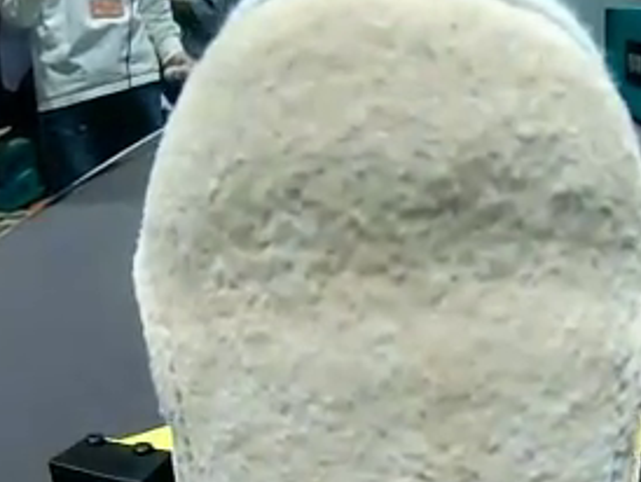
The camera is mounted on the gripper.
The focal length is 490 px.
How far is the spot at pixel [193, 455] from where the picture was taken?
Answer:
5.7 centimeters
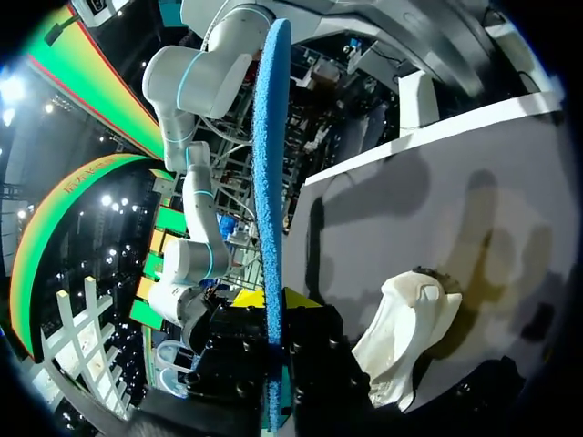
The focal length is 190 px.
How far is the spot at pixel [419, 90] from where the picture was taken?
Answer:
52.5 centimeters
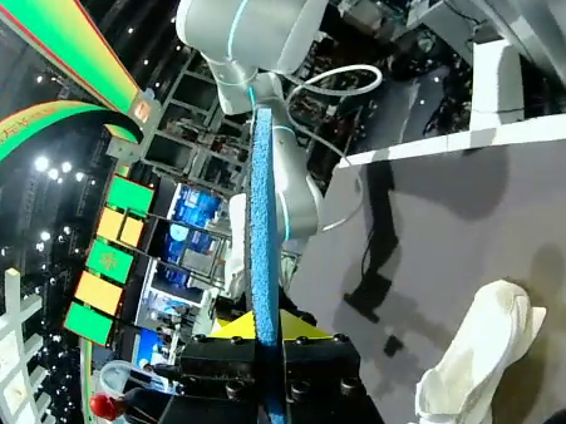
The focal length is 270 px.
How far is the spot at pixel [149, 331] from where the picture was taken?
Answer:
564.0 centimeters
